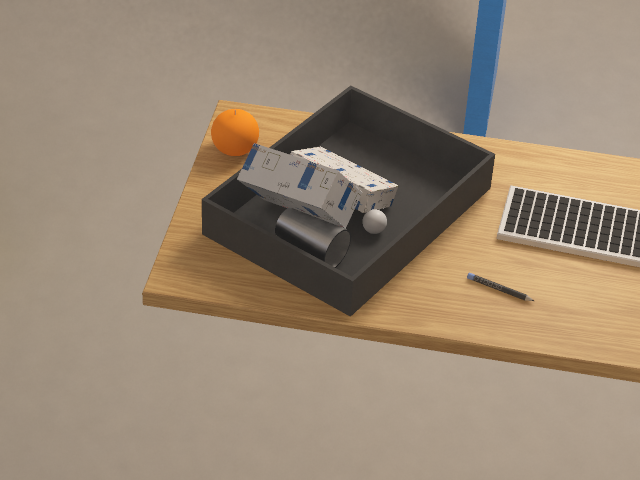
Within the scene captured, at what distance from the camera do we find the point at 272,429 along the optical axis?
3.254m

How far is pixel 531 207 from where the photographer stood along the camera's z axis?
2566 mm

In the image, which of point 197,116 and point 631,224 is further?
point 197,116

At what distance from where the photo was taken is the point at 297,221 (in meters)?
2.445

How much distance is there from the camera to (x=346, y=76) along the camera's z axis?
13.802 ft

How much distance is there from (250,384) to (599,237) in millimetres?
1076

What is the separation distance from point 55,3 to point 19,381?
147.2 cm

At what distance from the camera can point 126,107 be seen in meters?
4.070

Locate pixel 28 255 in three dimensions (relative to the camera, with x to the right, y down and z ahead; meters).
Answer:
(-0.683, 0.036, 3.630)

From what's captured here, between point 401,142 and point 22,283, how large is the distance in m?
1.227

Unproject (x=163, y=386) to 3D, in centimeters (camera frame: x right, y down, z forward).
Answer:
(-33.7, 31.6, 333.5)

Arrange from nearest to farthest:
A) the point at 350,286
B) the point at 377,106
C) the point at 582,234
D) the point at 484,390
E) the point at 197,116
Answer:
the point at 350,286
the point at 582,234
the point at 377,106
the point at 484,390
the point at 197,116

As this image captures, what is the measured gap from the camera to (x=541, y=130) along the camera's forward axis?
4.057 m

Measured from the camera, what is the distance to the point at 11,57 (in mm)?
4220

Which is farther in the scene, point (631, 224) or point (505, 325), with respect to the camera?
point (631, 224)

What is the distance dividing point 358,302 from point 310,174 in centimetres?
21.1

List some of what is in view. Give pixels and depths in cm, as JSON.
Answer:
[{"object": "cup", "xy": [314, 236], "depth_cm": 242.1}, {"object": "ball", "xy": [374, 221], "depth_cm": 249.7}]

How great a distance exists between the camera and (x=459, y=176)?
2.643 m
